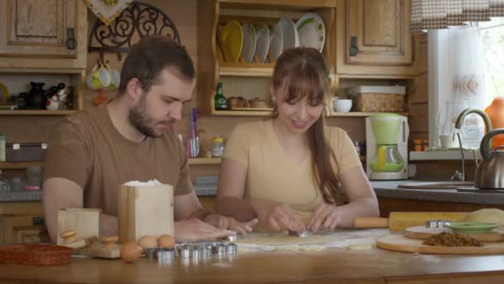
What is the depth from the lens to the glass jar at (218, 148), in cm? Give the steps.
Edge pixels: (218, 136), (217, 157)
Real size across the line of sight ≈ 12.5 cm
Apparent size = √((218 - 217)² + (157 - 136)²) = 21 px
Focal length ≈ 760 px
Depth = focal length × real size / apparent size = 760 × 12.5 / 21 = 452.4 cm
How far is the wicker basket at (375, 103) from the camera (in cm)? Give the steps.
Edge pixels: (352, 102), (404, 102)
Real size across the line of sight ≈ 32.6 cm
Apparent size = 404 - 352 = 52 px
Depth = focal length × real size / apparent size = 760 × 32.6 / 52 = 476.5 cm
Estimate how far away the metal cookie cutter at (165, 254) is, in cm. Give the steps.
Edge pixels: (155, 254), (175, 254)
Real size across the line of sight ≈ 4.0 cm
Apparent size = 175 - 155 = 20 px
Depth = focal length × real size / apparent size = 760 × 4.0 / 20 = 152.0 cm
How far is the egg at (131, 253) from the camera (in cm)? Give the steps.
Edge pixels: (120, 252), (141, 252)
Real size across the line of sight ≈ 4.2 cm
Apparent size = 141 - 120 = 21 px
Depth = focal length × real size / apparent size = 760 × 4.2 / 21 = 152.0 cm
